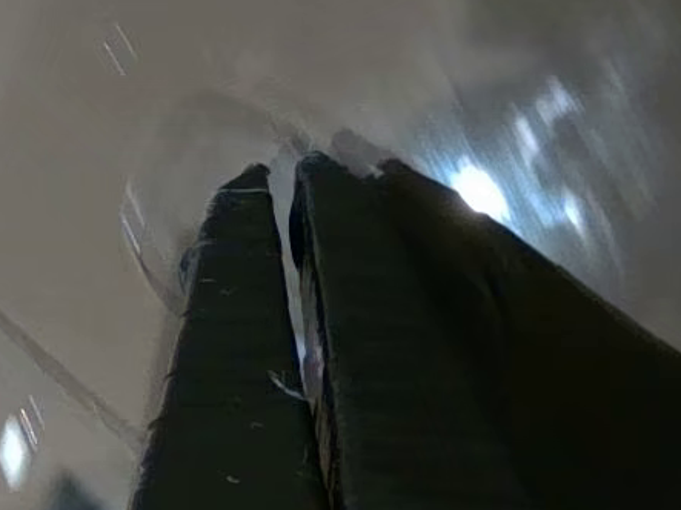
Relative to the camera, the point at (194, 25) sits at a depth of 16.1 centimetres.
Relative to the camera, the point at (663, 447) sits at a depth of 12.7 centimetres.
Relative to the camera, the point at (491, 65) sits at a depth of 13.9 centimetres.
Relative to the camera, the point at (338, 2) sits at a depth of 14.9 centimetres.
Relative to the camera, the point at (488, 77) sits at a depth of 13.9 centimetres.
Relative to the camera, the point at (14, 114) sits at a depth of 17.8 centimetres.
